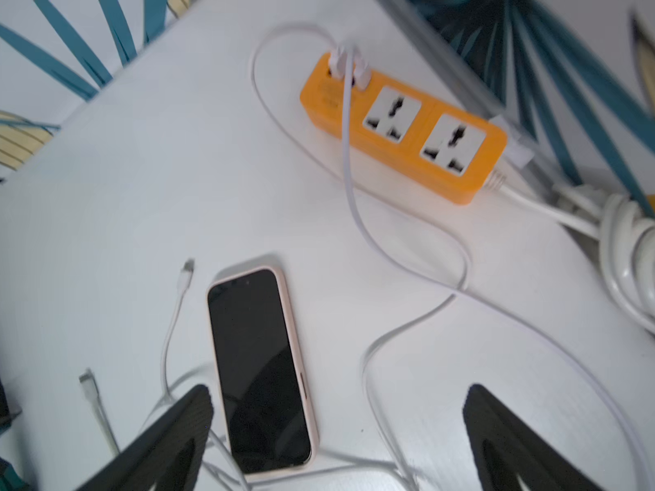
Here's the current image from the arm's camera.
Q1. Give me the range from the camera to the spot at pixel (321,219).
A1. 24.8 centimeters.

Q2. From where the camera stands, is the spot at pixel (636,357) or the spot at pixel (554,92) closer?
A2. The spot at pixel (636,357).

Q3. Would the spot at pixel (511,237) be more than 30 centimeters from the camera in this shot? Write 1 for yes and 0 for no.
A3. 0

Q4. i need the depth for the spot at pixel (186,131)
A4. 30.2 centimeters.

Q5. Find the distance between the spot at pixel (557,151) and the camera.
A5. 23.0 centimeters.

Q6. How far into the scene is the spot at pixel (322,113), counting from the camera?
A6. 22.9 centimeters.

Q7. What is the direct line distance between the spot at pixel (186,131) and the spot at pixel (557,151)?
A7. 36.0 centimeters.

